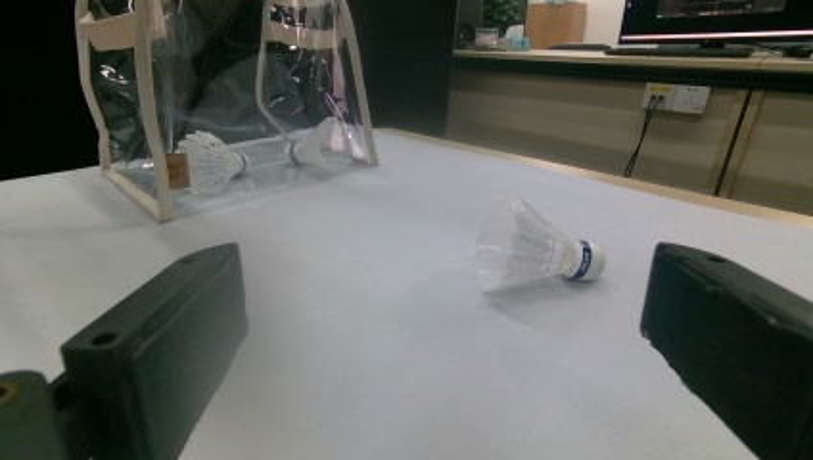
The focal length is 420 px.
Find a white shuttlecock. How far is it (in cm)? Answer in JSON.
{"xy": [219, 163], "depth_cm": 40.9}
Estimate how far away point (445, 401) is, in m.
0.18
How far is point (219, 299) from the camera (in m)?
0.07
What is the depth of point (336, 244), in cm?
32.5
